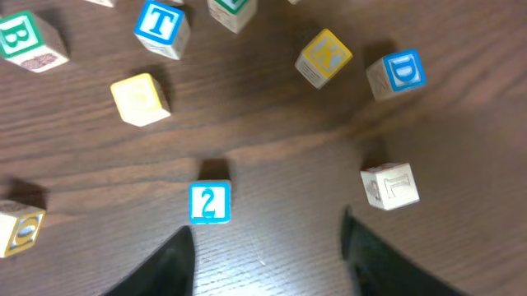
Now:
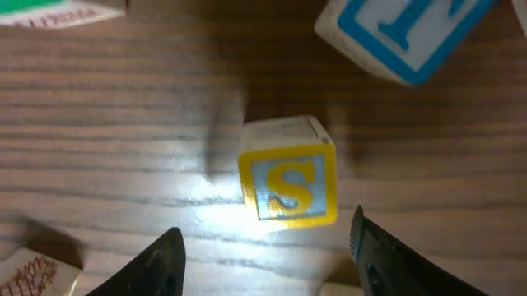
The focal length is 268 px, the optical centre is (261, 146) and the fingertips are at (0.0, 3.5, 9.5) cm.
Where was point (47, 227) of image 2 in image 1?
[26, 182]
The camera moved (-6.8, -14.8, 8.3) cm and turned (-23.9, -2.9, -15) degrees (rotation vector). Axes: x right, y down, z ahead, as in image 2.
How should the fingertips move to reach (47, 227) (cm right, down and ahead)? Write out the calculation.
Match in image 1: (26, 182)
Lens distortion: small
With the camera's turn undone = (26, 182) rotated by (23.9, 2.9, 15) degrees = (45, 6)
Disparity in y = 6 - 227 = -221 px
Pixels from centre = 6 - 146 = -140 px
Depth = (focal length · move down - pixels from centre · move ahead) / disparity = (268 · (-14.8) - (-140) · 8.3) / (-221) = (-3966.4 - (-1162)) / (-221) = -2804.4 / (-221) = 12.7 cm
Right of the camera ≈ -10.3 cm
Down from the camera ≈ 3.9 cm
Offset = (right, down, depth) - fingertips = (-10.3, 3.9, 12.7) - (0.0, 3.5, 9.5) = (-10.3, 0.4, 3.2) cm
Would closing now pinch that exact spot? no
